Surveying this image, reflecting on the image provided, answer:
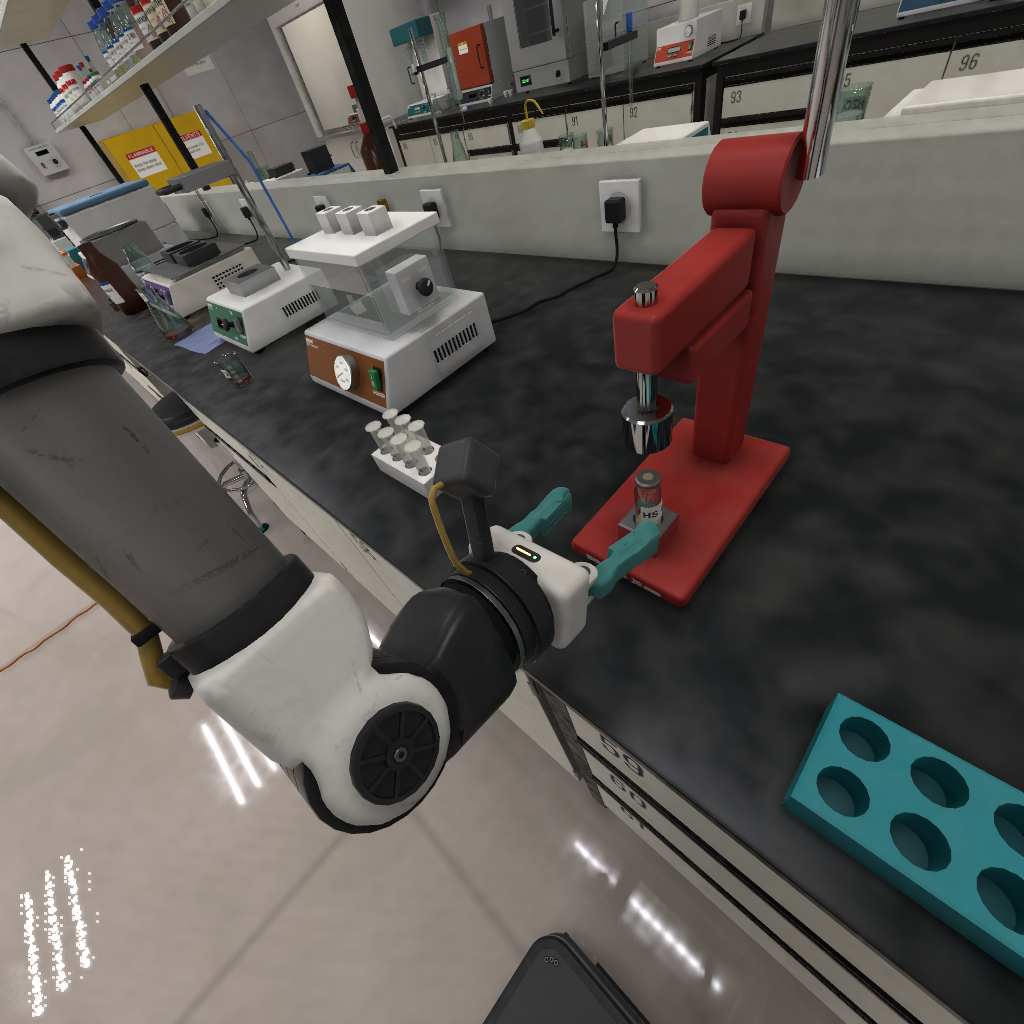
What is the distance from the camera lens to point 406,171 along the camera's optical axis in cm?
120.3

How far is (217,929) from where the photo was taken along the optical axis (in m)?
1.03

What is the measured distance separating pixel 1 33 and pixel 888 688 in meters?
4.22

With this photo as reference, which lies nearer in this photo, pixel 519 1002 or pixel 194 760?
pixel 519 1002

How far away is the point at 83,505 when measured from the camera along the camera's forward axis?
0.438ft

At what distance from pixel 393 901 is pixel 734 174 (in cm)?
134.5

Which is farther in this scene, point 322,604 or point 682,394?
point 682,394

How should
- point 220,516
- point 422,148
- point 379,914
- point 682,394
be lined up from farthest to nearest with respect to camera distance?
point 422,148, point 379,914, point 682,394, point 220,516

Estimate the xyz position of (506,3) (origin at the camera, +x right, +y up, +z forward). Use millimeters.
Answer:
(-37, 3402, 3004)

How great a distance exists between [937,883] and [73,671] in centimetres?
236.3

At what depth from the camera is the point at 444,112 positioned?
3.81 meters

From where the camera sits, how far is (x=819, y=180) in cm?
62.3

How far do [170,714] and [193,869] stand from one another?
0.50m

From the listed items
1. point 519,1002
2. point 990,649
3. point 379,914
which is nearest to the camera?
point 990,649

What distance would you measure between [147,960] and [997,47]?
403.4 centimetres

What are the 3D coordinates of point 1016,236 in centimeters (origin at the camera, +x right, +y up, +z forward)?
(60.5, 33.0, 53.8)

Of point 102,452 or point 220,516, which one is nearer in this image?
point 102,452

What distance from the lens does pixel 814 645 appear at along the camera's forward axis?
1.130 ft

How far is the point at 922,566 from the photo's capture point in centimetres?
36.6

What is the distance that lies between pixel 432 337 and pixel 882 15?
10.379ft

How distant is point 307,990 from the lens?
92.2 centimetres

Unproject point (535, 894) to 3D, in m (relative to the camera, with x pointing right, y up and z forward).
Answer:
(0.049, -0.803, 0.942)

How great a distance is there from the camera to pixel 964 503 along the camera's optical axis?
394mm
